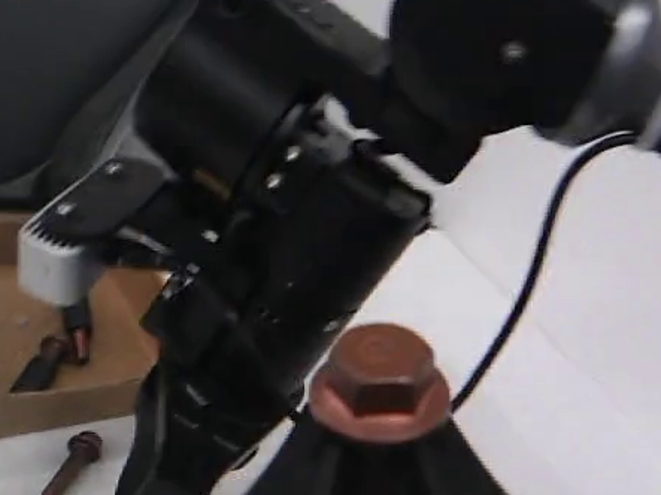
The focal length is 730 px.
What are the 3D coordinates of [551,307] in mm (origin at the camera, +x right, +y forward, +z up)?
(253, 833, -69)

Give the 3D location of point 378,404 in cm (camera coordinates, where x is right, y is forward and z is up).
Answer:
(0.6, 9.5, -2.1)

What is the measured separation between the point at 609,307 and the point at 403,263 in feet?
0.750

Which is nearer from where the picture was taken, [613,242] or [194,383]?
[194,383]

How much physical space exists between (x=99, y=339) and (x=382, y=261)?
0.319 metres

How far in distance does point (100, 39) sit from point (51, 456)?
0.421 m

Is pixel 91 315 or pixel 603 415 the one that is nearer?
pixel 91 315

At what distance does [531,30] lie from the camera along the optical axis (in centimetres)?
24.3

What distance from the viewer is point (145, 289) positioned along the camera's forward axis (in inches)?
21.80

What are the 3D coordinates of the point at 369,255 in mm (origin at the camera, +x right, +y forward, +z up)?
(14, 264, -3)

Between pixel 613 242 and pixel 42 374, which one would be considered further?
pixel 613 242

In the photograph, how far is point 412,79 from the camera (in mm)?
256

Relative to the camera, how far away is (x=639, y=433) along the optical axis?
0.750 meters

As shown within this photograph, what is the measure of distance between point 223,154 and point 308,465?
0.185 meters

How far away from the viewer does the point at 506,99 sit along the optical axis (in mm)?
254

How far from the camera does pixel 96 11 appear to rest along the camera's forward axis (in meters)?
0.687

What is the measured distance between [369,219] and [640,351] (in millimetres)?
599

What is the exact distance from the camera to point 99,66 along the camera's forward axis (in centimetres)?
73.1

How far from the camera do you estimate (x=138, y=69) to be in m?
0.788

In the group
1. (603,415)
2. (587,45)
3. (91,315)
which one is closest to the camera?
(587,45)

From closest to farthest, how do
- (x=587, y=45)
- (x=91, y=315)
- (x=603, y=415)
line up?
(x=587, y=45), (x=91, y=315), (x=603, y=415)

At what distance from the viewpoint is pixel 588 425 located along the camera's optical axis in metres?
0.719

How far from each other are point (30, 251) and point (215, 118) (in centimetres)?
8.2
